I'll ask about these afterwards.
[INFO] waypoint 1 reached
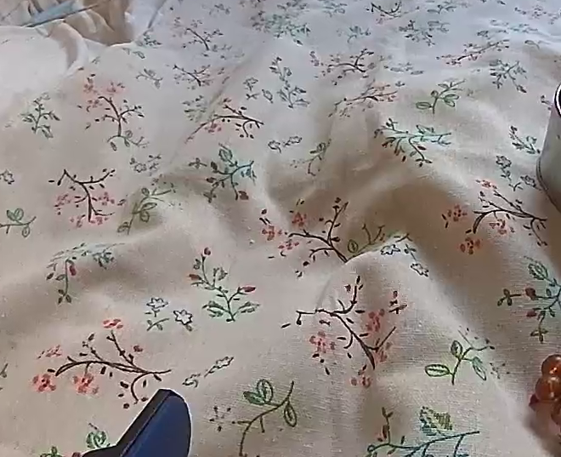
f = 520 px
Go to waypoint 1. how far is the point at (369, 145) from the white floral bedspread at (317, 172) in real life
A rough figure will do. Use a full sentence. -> As the crow flies, the white floral bedspread at (317, 172) to the point at (369, 145) is 4 centimetres.
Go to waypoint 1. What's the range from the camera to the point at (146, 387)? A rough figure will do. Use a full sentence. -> From the lens, the point at (146, 387) is about 21 centimetres away.
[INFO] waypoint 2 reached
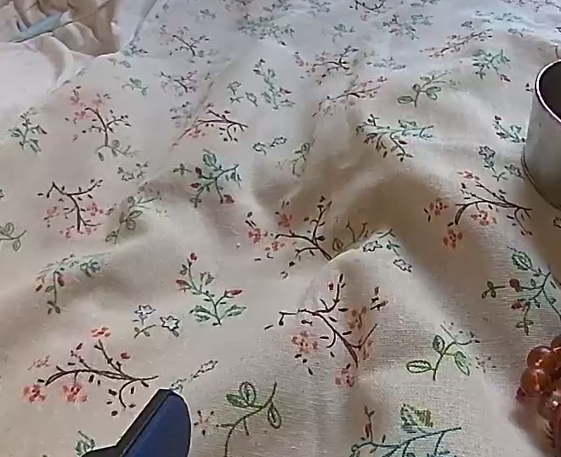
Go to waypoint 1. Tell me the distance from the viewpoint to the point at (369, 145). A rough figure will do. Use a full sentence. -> The estimated depth of the point at (369, 145) from the camera is 31 centimetres.
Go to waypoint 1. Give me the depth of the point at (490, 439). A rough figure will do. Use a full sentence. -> The point at (490, 439) lies at roughly 15 centimetres from the camera.
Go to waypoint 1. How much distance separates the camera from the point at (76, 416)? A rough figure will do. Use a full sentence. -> The camera is separated from the point at (76, 416) by 19 centimetres.
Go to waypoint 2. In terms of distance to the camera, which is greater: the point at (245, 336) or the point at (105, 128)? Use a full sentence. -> Of the point at (245, 336) and the point at (105, 128), the more distant from the viewpoint is the point at (105, 128).
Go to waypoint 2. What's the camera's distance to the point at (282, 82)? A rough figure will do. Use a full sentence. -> The estimated depth of the point at (282, 82) from the camera is 42 centimetres.
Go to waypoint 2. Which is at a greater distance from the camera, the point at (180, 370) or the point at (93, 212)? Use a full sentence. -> Comparing the point at (180, 370) with the point at (93, 212), the object at greater depth is the point at (93, 212).
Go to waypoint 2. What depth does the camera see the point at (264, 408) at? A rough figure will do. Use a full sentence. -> The range from the camera to the point at (264, 408) is 19 centimetres.
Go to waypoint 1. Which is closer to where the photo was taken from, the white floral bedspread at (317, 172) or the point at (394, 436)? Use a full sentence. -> Of the white floral bedspread at (317, 172) and the point at (394, 436), the lower depth value goes to the point at (394, 436).
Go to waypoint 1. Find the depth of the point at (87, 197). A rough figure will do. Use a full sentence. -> The distance between the lens and the point at (87, 197) is 32 centimetres.
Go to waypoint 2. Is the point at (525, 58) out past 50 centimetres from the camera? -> no
